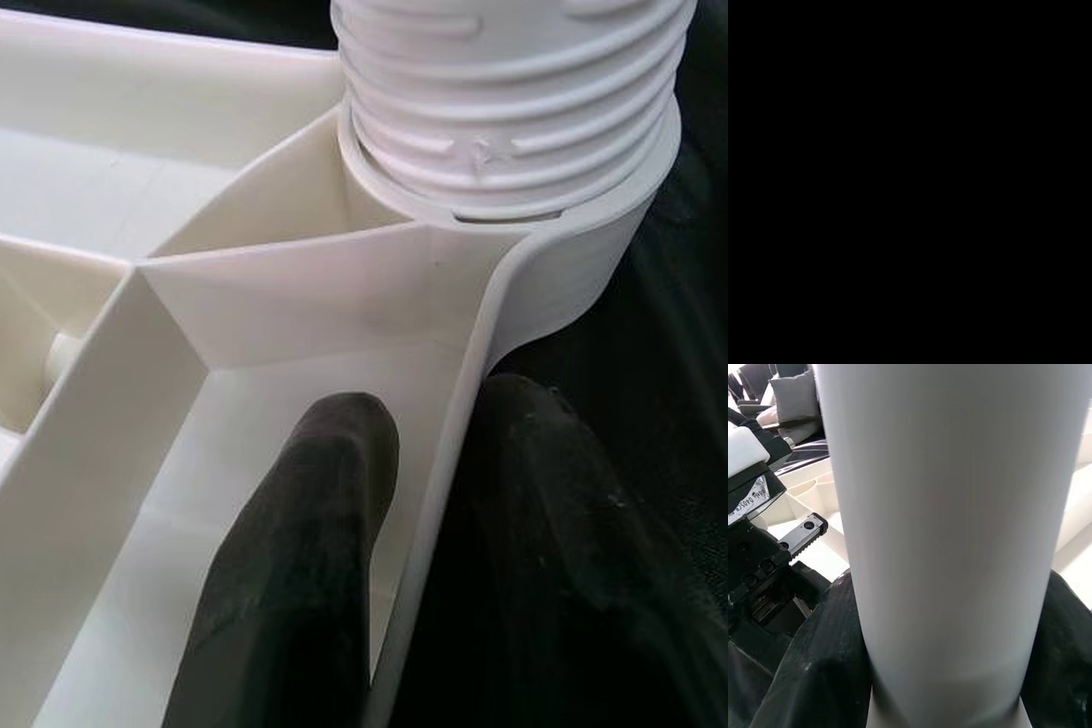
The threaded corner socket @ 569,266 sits 4.0 inches from the camera.
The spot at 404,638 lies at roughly 2.6 inches from the camera.
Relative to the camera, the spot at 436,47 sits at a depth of 2.9 inches.
